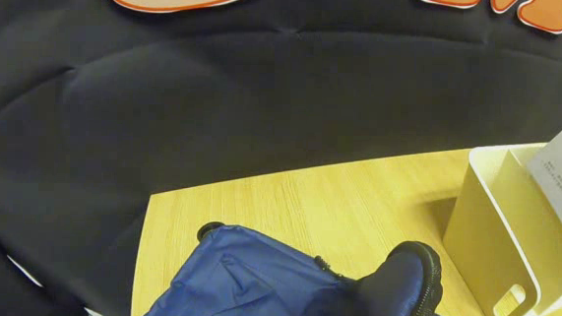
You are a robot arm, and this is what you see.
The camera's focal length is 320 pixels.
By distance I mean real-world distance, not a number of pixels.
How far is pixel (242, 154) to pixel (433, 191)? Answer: The estimated distance from pixel (433, 191) to pixel (242, 154) is 37.4 centimetres.
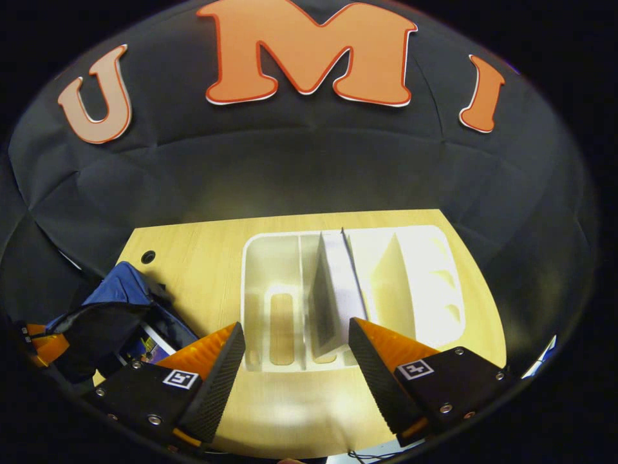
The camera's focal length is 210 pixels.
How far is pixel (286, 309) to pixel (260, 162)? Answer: The estimated distance from pixel (260, 162) to pixel (286, 309) is 34.7 centimetres.
